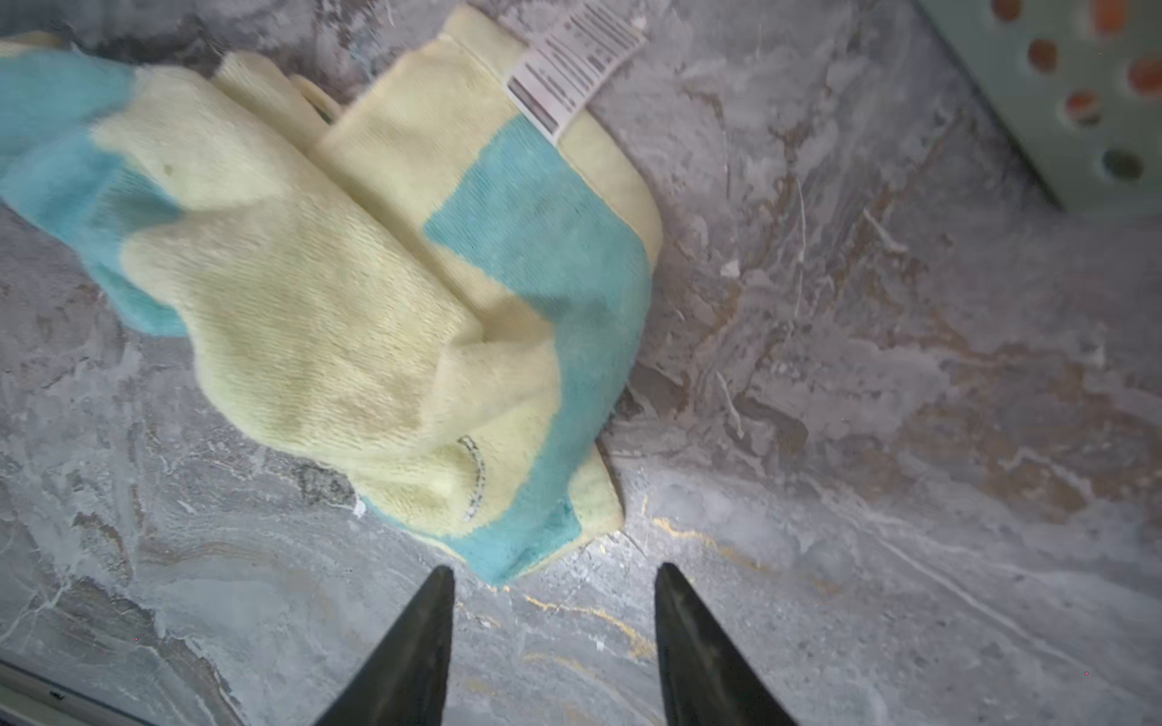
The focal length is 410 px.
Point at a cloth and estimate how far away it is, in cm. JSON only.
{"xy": [397, 265], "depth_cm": 15.3}
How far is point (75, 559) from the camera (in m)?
0.245
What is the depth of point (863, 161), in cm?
12.7
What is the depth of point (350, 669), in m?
0.195
